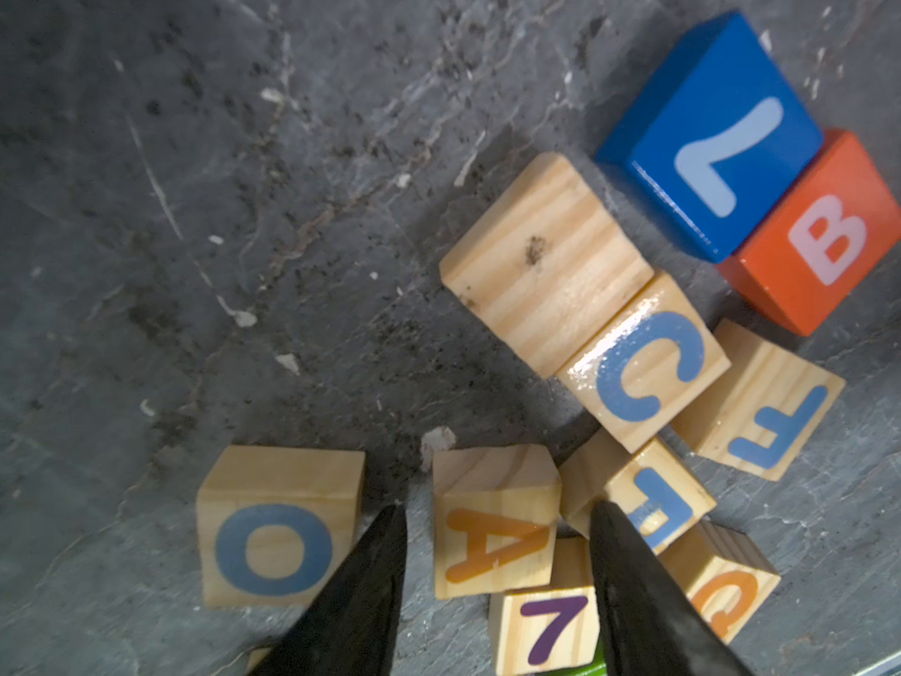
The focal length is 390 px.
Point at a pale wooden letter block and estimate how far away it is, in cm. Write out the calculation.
Location: (496, 487)
Opposite edges: (434, 522), (556, 520)
Size in the image = sqrt((556 - 434)^2 + (522 - 520)^2) = 122 px
True size ≈ 2.9 cm
Distance = focal length * true size / size in the image = 390 * 2.9 / 122 = 9.3 cm
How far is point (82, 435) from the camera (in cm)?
8.2
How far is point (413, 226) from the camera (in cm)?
8.0
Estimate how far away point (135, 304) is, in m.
0.076
